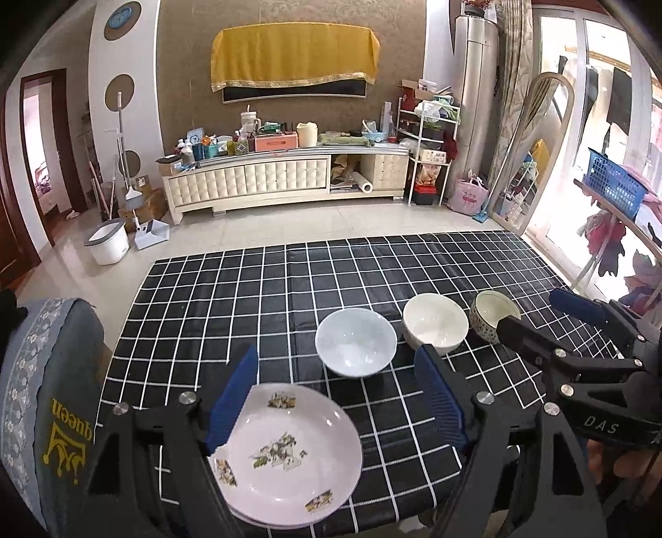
Query: Is it the surface at [255, 80] or the surface at [484, 149] that's closer to the camera?
Result: the surface at [255, 80]
Query: From the camera, how far is the surface at [179, 166] (m)?
Result: 1.29 m
Query: What's the camera depth reading for the surface at [134, 157] (m)?
Result: 1.38 m
Query: Which one's further back, the surface at [341, 414] or the surface at [297, 73]?
Result: the surface at [297, 73]
Query: How far away from the viewer does the surface at [177, 184] sit (m)?
Result: 1.37 m
